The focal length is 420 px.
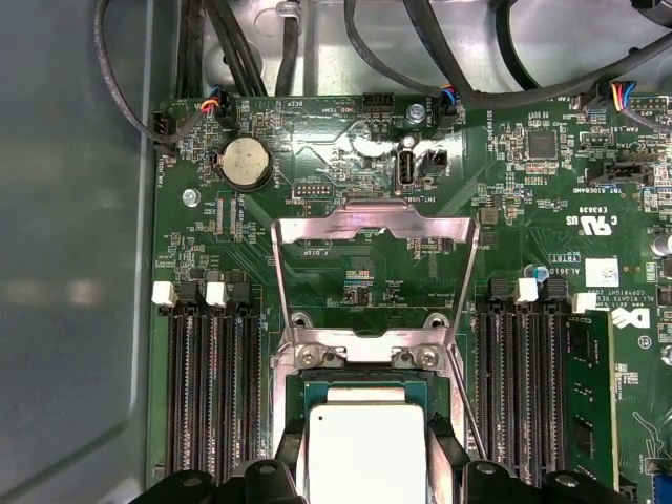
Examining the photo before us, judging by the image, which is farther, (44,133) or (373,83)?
(373,83)

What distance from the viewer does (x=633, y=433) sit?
0.162 metres

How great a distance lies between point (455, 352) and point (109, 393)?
13.0 centimetres

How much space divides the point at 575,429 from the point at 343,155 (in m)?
0.137

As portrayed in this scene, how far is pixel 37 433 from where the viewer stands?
0.377 feet

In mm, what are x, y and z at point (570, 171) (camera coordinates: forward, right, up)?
(169, 97, 36)

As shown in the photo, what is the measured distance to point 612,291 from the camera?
165mm

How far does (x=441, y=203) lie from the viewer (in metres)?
0.171

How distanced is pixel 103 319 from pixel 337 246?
0.297ft

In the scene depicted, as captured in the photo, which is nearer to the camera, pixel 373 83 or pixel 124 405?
pixel 124 405

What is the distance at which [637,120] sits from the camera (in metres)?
0.154

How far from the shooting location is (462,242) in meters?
0.169

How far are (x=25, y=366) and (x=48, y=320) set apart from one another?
0.014 m

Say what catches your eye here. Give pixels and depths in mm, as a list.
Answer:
- cover plate (368,221): 169 mm
- green board (546,210): 169 mm
- round coin battery (244,160): 170 mm

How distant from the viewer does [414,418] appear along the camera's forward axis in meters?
0.147

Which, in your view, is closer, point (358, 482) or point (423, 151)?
point (358, 482)

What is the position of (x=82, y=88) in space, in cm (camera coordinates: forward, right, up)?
(13.3, -8.2, 5.5)

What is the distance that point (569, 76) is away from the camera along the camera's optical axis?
0.610ft
